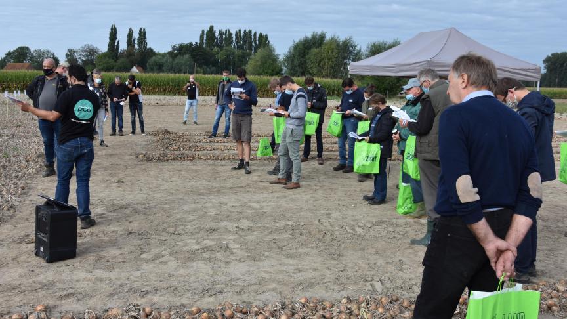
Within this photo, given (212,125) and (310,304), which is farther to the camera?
(212,125)

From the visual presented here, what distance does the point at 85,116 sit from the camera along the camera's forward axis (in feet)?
21.1

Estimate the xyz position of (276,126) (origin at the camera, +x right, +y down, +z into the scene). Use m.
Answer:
(-0.14, -0.68, 10.55)

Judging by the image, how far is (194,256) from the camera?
18.6ft

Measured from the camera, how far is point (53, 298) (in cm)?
451

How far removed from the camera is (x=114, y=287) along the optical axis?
4762mm

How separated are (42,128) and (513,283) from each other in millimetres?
8546

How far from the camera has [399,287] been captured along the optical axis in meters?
5.01

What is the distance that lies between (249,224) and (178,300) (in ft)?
8.24

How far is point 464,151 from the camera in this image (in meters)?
2.64

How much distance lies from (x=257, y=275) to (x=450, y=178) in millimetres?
2979

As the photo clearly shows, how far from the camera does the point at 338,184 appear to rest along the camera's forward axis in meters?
9.84

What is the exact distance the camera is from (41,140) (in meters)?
14.2

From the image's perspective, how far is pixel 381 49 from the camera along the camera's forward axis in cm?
6356

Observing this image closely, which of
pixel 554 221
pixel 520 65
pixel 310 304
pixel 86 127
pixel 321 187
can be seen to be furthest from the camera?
pixel 520 65

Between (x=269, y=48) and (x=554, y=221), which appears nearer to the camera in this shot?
(x=554, y=221)

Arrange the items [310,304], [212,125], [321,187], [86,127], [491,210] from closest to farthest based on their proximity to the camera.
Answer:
[491,210], [310,304], [86,127], [321,187], [212,125]

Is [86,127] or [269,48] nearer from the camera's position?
[86,127]

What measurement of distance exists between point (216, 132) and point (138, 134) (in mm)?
2507

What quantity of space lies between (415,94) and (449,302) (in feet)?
14.7

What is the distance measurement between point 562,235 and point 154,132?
507 inches

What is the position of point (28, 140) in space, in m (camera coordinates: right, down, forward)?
(-6.97, -0.53, 14.17)

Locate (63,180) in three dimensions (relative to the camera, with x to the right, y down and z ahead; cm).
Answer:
(-277, 27, 652)
